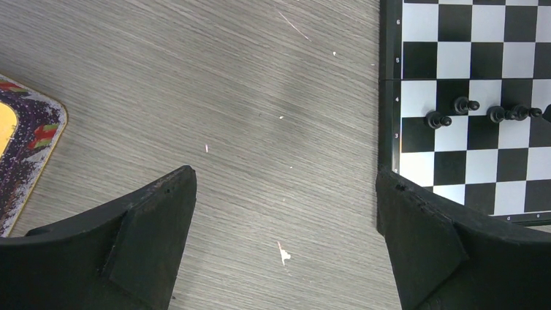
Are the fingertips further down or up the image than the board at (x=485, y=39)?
down
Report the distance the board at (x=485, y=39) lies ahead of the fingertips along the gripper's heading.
roughly 16.0 centimetres
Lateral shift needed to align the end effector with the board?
right: 17.4 centimetres
